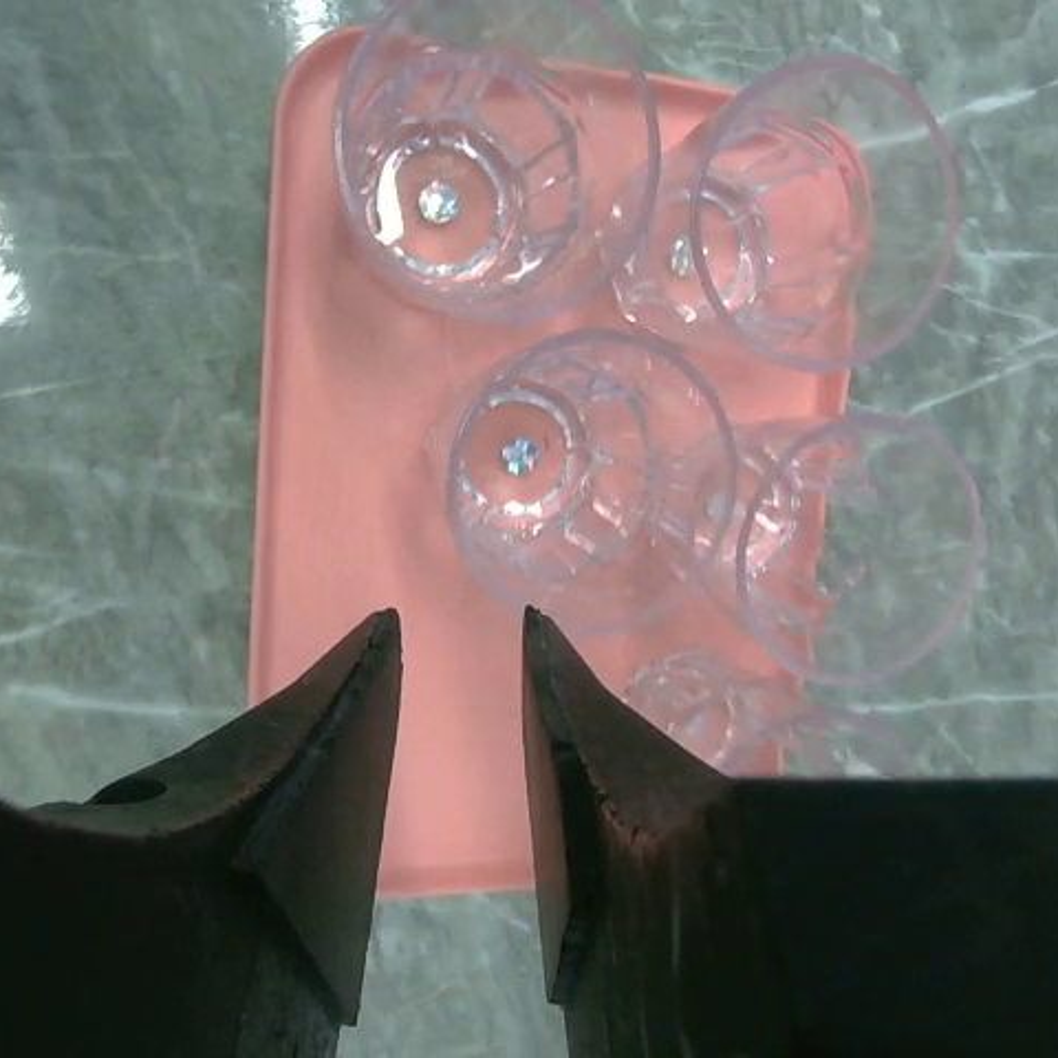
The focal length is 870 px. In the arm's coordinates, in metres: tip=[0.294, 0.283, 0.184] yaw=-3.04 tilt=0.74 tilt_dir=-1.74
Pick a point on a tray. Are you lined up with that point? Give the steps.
Tray: at (362, 369)
Where the gripper would land if it went straight down: (365, 497)
Offset right in the picture: about 0.000 m
Offset up in the picture: about 0.045 m
Picture right, in the arm's axes = (cos(yaw), sin(yaw)) = (cos(-3.04), sin(-3.04)) = (-0.995, -0.101)
Picture up, in the arm's axes = (-sin(yaw), cos(yaw)) = (0.101, -0.995)
Move = offset right * picture right + offset up * picture up = 0.000 * (-0.995, -0.101) + 0.045 * (0.101, -0.995) = (0.005, -0.045) m
New position = tip + move = (0.294, 0.283) + (0.005, -0.045) = (0.299, 0.238) m
Length of the move = sqrt(0.005^2 + (-0.045)^2) = 0.045 m
Lined up (within 0.02 m)? 0.045 >= 0.02, so no
